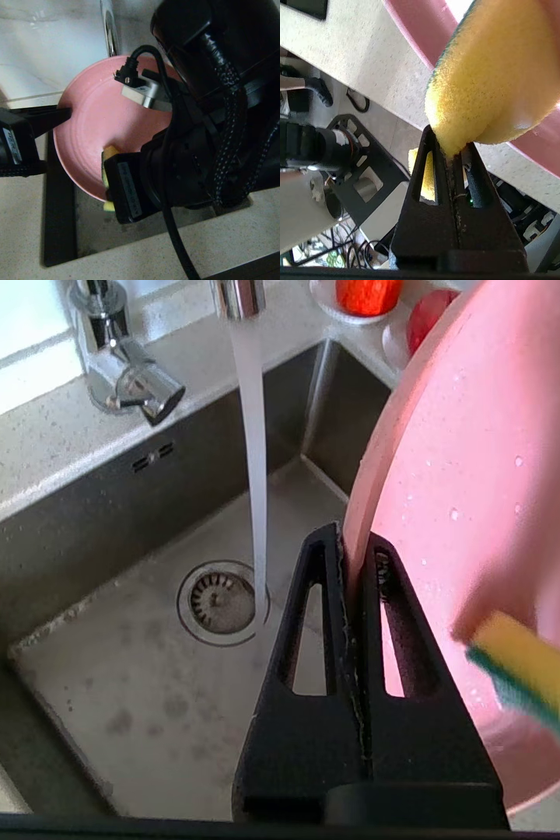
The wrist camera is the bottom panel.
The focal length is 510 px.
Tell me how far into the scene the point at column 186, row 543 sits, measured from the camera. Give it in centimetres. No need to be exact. ~69 cm
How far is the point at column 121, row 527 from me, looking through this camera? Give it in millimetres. ~580 mm
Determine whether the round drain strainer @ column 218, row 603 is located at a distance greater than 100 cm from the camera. no
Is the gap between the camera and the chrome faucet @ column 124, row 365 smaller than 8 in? no
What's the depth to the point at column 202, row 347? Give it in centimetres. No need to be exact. ~55 cm
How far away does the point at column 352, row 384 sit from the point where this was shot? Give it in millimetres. ~620 mm
